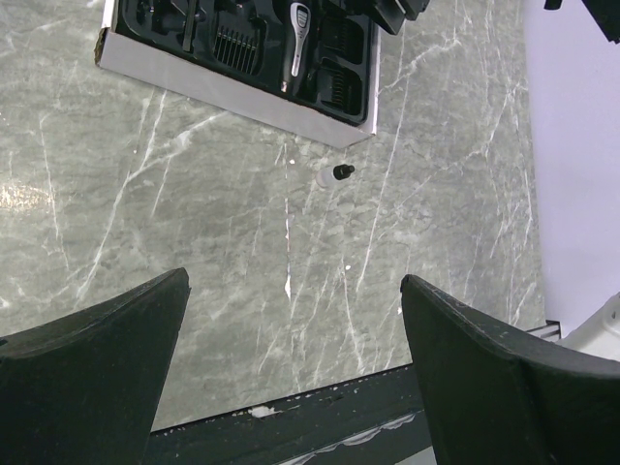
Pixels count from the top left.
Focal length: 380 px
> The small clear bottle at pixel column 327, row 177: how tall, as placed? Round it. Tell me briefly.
Its top is 5 cm up.
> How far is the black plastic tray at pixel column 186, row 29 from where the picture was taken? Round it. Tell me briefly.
The depth is 31 cm.
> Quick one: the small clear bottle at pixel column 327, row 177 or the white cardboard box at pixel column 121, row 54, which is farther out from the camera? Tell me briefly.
I'd go with the small clear bottle.
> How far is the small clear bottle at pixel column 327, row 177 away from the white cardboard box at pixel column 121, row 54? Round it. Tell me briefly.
About 23 cm apart.
